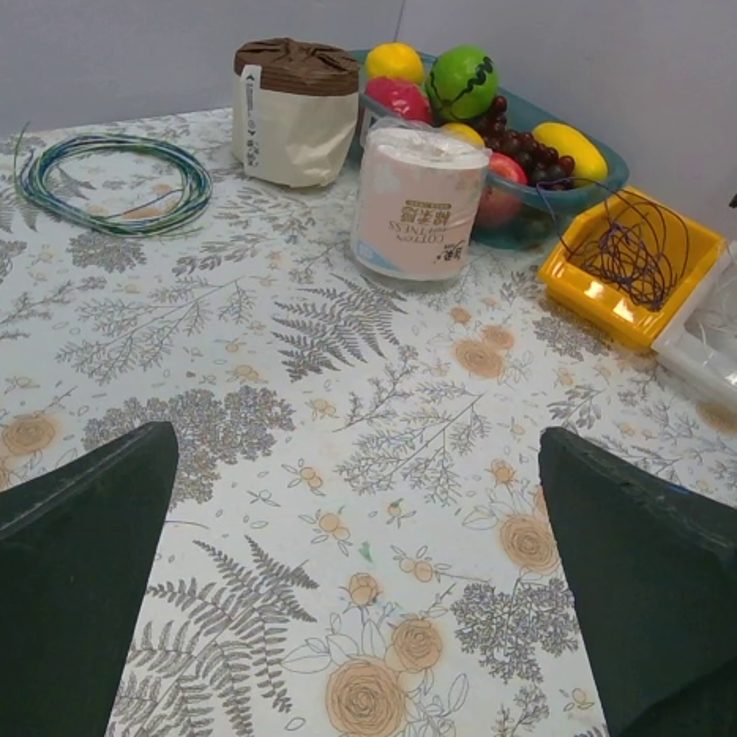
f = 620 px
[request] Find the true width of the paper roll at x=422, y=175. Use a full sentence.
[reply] Side to side, the width of the paper roll at x=422, y=175 is about 4 inches.
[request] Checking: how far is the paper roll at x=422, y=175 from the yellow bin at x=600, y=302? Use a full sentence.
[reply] The estimated distance from the yellow bin at x=600, y=302 to the paper roll at x=422, y=175 is 8 inches.
